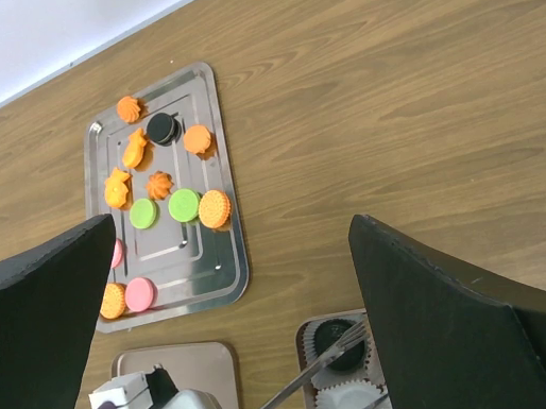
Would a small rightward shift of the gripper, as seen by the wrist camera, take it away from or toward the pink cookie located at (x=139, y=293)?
away from
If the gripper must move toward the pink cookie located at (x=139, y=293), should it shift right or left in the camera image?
left
